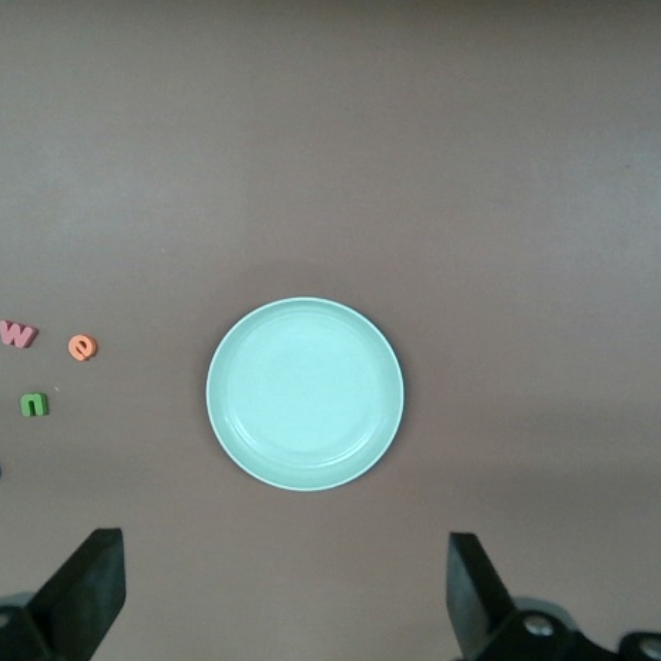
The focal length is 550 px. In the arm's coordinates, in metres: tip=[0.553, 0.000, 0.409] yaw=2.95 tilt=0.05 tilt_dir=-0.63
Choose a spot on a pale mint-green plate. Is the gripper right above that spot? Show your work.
Pale mint-green plate: pixel (305, 378)
Going straight down, the gripper lands at: (329, 364)
Gap right in the picture ≈ -0.025 m
Gap up in the picture ≈ -0.014 m
Picture right, in the arm's axes = (cos(yaw), sin(yaw)) = (cos(2.95), sin(2.95)) = (-0.982, 0.190)
Picture up, in the arm's axes = (-sin(yaw), cos(yaw)) = (-0.190, -0.982)
Move = gap right * picture right + gap up * picture up = -0.025 * (-0.982, 0.190) + (-0.014) * (-0.190, -0.982) = (0.027, 0.009) m
Goal = tip + move = (0.553, 0.000) + (0.027, 0.009) = (0.580, 0.009) m
Distance to move = sqrt(0.027^2 + 0.009^2) = 0.028 m
Lined up (within 0.02 m)? 0.028 >= 0.02, so no
